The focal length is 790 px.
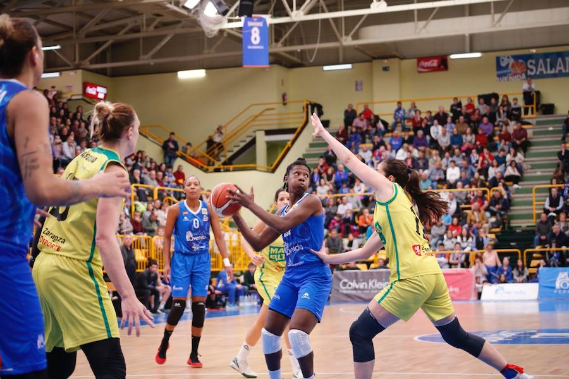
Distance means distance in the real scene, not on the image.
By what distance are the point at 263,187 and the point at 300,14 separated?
26.9ft

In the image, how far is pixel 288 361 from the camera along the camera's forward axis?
896cm

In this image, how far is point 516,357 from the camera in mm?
8594

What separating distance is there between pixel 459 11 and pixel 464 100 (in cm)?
356

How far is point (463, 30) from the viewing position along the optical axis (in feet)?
85.6

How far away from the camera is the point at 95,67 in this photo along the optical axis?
30.3 meters

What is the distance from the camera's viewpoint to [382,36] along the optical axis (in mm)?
27266

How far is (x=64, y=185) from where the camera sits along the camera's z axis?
2.94 meters

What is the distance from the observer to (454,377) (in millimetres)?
7320

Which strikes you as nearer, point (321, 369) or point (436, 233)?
point (321, 369)

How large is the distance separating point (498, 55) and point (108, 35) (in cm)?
1544

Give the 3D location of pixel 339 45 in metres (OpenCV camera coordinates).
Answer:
(1.84, -4.86, 26.75)

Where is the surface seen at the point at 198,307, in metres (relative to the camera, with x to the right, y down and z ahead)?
(-0.96, 1.32, 8.88)

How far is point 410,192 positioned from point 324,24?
87.3 feet

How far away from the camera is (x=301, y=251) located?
20.0 ft

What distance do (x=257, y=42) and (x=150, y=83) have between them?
14921mm

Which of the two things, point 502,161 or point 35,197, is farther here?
point 502,161

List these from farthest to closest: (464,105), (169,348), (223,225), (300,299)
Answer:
(464,105)
(223,225)
(169,348)
(300,299)

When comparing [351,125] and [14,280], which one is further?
[351,125]

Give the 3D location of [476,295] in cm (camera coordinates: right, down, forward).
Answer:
(499, 277, 2066)

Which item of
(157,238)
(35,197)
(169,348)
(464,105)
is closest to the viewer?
(35,197)

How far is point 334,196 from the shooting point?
25.9m

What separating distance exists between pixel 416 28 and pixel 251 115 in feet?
31.1
